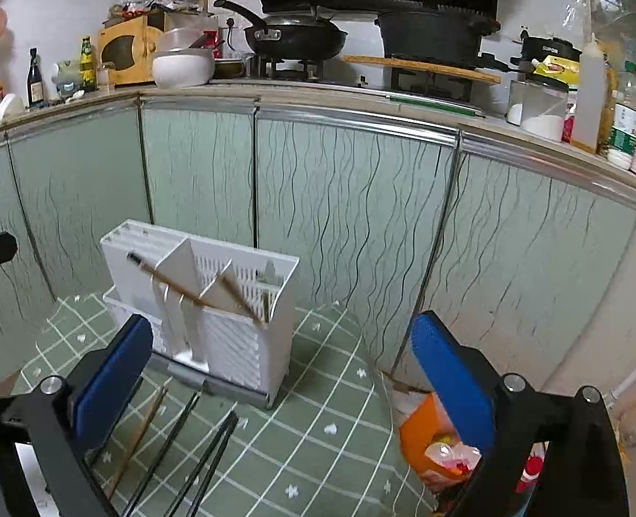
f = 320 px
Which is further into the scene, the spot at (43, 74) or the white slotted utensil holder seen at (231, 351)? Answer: The spot at (43, 74).
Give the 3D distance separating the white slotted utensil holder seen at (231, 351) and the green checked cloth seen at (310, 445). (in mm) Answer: 152 mm.
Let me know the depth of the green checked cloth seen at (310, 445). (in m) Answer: 0.340 m.
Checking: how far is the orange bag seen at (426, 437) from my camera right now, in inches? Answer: 22.4 in.
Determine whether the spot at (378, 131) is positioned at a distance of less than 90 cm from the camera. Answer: Yep.
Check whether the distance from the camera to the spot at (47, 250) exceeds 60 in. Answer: Nope.
